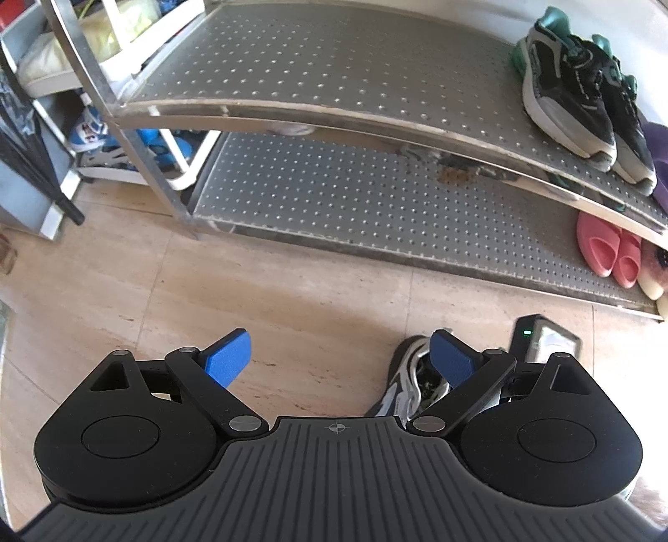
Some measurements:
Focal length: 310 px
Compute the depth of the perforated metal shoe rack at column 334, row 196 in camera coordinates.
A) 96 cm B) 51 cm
B
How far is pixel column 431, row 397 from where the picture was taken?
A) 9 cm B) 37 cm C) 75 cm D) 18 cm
B
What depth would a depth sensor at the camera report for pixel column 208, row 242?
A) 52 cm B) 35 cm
A
